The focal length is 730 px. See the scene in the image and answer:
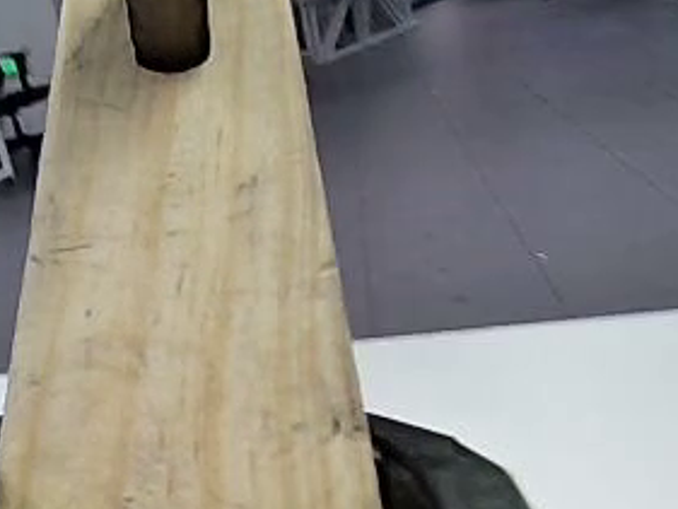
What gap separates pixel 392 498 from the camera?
0.245 ft

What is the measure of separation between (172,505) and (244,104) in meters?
0.059

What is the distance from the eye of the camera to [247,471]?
2.84 inches

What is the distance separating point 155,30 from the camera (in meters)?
0.109

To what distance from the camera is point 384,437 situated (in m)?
0.080

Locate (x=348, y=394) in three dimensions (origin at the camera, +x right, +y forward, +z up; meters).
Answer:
(0.001, 0.079, -0.015)

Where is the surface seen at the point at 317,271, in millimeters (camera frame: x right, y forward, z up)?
(-3, 91, -2)

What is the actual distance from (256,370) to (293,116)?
1.60 inches

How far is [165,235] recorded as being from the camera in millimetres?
93

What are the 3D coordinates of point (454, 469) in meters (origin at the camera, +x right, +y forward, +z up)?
(0.012, 0.074, -0.021)

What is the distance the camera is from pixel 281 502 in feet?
0.230

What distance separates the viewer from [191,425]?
7.5 centimetres

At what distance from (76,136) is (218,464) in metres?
0.055

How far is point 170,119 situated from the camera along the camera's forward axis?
105 mm

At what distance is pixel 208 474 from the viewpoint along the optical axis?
72mm
